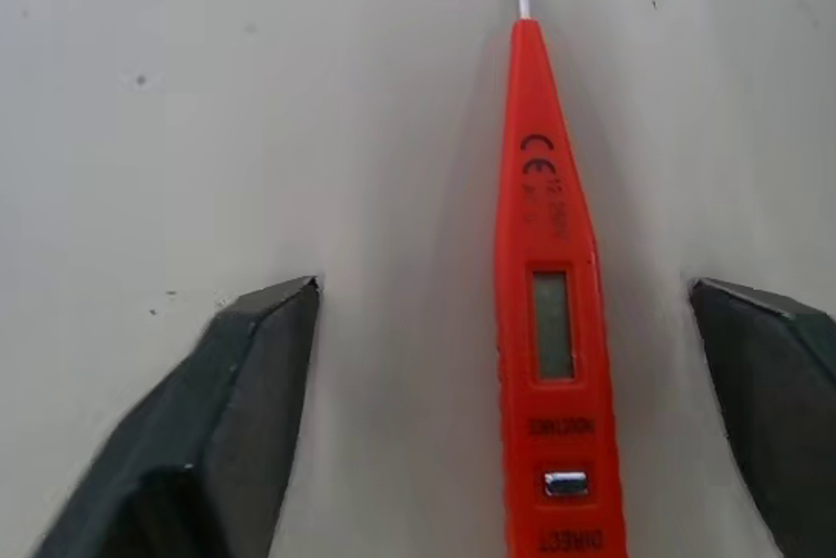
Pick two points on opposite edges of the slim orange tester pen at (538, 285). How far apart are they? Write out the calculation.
True size ≈ 1.6 cm
Edges: (494, 289), (600, 280)
Size in pixels = √((600 - 494)² + (289 - 280)²) = 106 px
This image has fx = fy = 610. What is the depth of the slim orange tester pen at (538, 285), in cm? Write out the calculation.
Depth = focal length × true size / size in pixels = 610 × 1.6 / 106 = 9.2 cm
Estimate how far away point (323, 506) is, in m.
0.092
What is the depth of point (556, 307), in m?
0.092
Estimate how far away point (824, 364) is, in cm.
6.8
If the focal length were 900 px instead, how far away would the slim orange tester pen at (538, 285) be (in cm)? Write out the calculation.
Depth = focal length × true size / size in pixels = 900 × 1.6 / 106 = 13.6 cm
